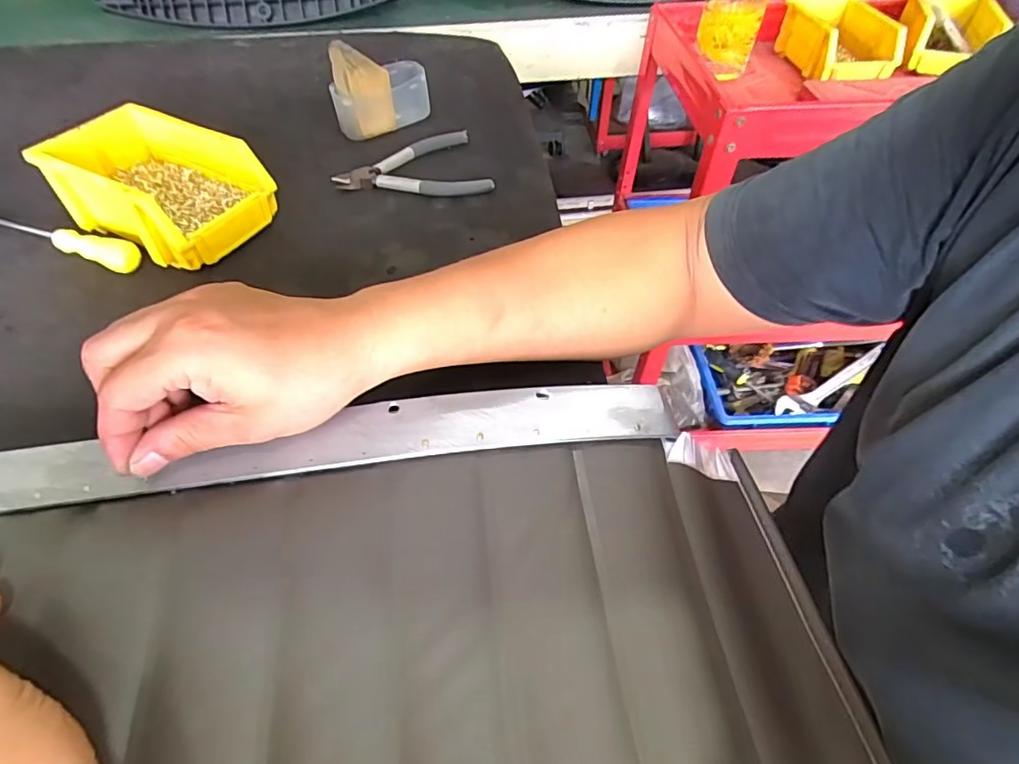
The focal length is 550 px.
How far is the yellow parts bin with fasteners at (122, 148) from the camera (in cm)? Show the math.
Endpoints: (33, 145), (269, 226)
True size ≈ 20.5 cm
Apparent size = √((269 - 33)² + (226 - 145)²) = 250 px
Depth = focal length × true size / apparent size = 550 × 20.5 / 250 = 45.1 cm
